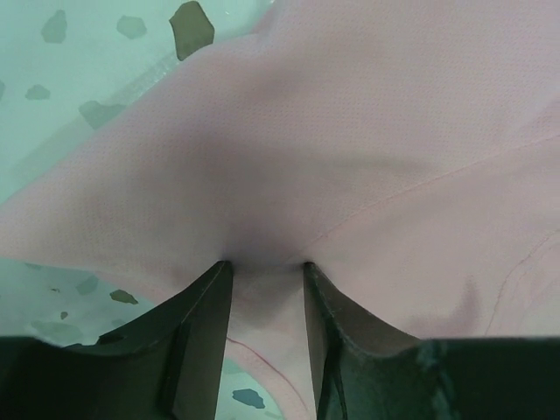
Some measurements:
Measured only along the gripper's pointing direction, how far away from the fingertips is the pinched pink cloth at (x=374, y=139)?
1.0 inches
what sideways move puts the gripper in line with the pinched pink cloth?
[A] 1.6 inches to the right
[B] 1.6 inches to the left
[A] 1.6 inches to the right
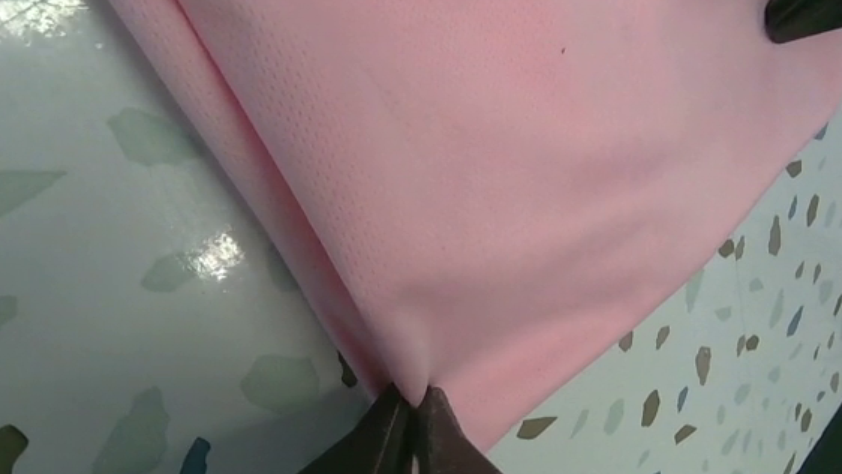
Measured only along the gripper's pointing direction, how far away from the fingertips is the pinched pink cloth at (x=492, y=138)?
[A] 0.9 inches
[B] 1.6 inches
[B] 1.6 inches
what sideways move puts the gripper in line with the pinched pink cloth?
0.8 inches to the right
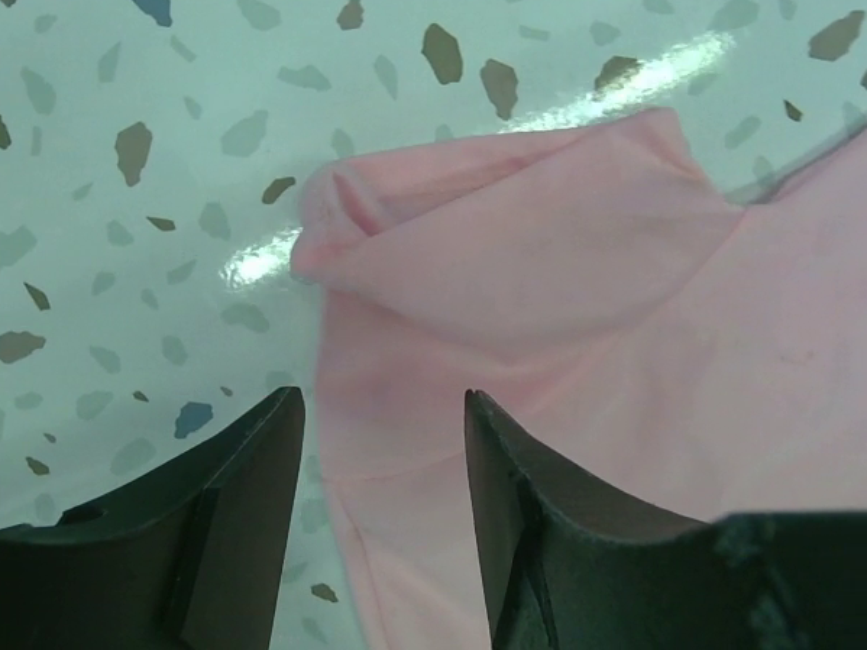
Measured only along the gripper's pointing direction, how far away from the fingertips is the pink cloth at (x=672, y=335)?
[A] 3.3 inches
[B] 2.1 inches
[B] 2.1 inches
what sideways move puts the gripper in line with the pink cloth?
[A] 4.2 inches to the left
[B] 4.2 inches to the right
[B] 4.2 inches to the right
